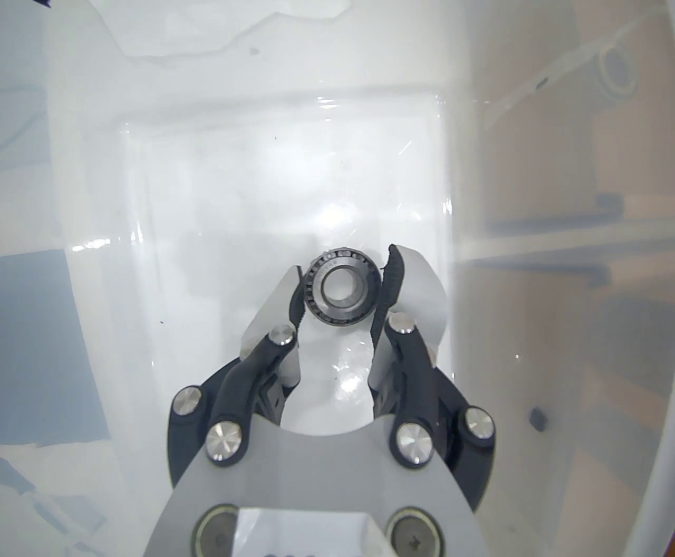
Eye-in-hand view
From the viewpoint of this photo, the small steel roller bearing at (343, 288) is 12.5 centimetres away.
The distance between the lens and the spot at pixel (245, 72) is 12.1 centimetres.
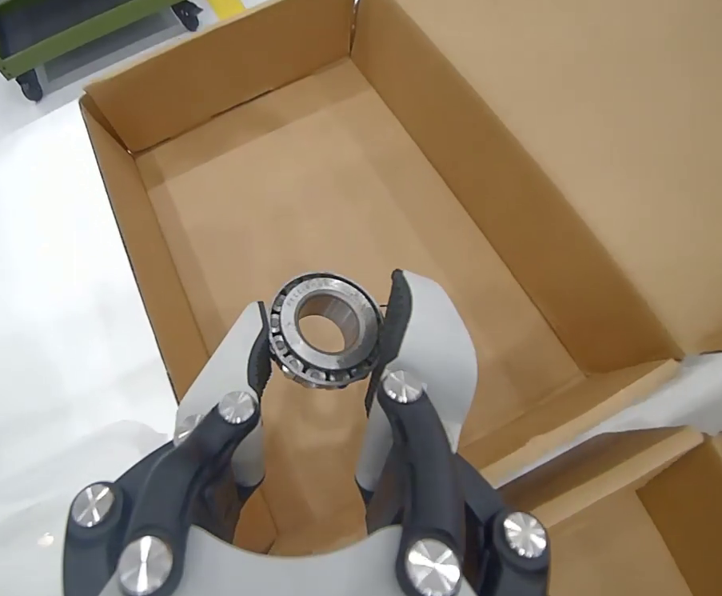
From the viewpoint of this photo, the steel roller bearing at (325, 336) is 23.9 centimetres away.
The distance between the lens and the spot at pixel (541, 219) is 21.7 centimetres.
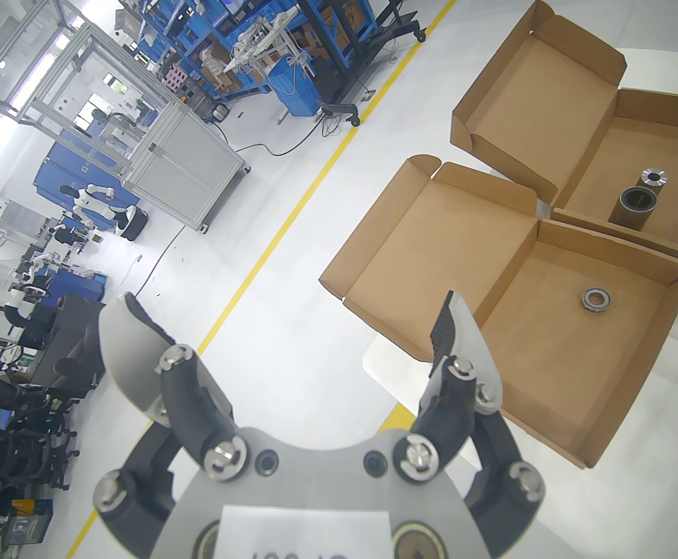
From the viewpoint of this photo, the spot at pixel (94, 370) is 255.1 centimetres away.
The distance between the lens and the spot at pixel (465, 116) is 41.8 centimetres.
